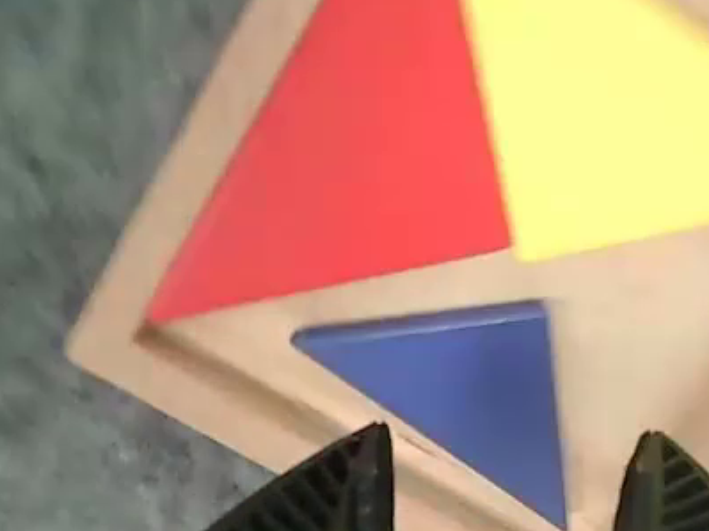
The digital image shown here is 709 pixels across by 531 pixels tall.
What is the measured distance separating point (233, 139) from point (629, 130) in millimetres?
73

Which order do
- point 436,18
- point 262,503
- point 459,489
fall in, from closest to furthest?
point 262,503
point 436,18
point 459,489

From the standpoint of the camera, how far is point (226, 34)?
0.153 metres

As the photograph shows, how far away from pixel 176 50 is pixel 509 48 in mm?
60

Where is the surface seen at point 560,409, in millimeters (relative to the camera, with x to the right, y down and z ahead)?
(43, 30, 161)

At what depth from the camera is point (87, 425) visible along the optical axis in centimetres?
17.2

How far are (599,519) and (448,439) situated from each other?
3.9 centimetres

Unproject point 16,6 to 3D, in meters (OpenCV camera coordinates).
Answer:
(-0.059, -0.045, 0.154)

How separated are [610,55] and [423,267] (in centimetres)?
5.2

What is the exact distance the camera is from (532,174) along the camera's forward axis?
14.9 cm

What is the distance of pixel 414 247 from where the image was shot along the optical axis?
0.154m

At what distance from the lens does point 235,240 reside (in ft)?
0.509

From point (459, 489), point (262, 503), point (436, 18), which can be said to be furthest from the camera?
point (459, 489)

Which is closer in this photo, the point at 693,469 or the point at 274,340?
the point at 693,469

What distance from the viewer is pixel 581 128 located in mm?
147

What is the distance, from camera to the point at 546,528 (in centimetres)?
17.0

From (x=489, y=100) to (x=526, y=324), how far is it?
0.044 metres

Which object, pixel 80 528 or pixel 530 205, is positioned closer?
pixel 530 205

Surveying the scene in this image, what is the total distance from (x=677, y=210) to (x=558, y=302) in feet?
0.094

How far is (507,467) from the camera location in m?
0.165

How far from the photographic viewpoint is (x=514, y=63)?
5.77 inches

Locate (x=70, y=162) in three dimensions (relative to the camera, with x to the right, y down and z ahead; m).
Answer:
(-0.052, -0.019, 0.159)
